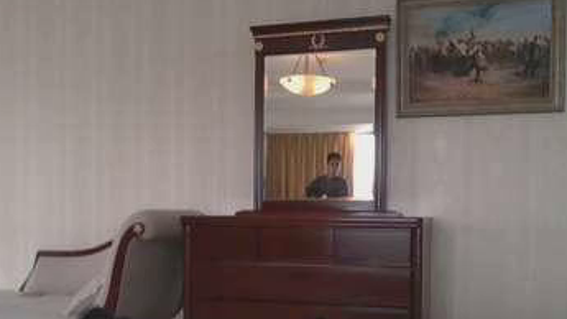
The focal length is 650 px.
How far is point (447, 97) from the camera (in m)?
3.229
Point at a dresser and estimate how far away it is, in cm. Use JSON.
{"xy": [265, 270], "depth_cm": 304.3}
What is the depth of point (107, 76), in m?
3.794
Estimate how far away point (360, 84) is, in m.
3.329
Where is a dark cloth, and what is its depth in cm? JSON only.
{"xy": [324, 186], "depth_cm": 341.4}
